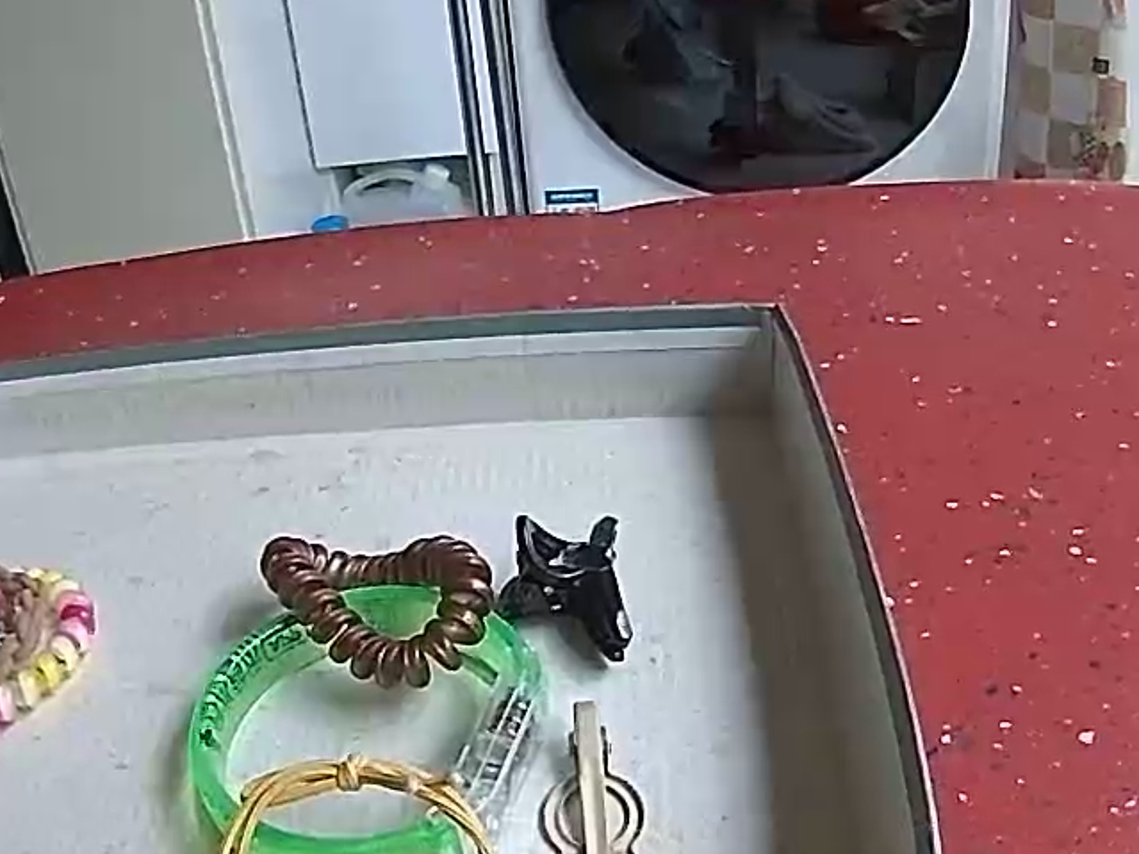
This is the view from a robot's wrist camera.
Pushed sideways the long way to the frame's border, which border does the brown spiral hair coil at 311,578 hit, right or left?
Right.
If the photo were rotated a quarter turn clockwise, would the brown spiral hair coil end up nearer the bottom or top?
Top.
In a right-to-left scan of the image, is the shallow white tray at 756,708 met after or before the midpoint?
Before.
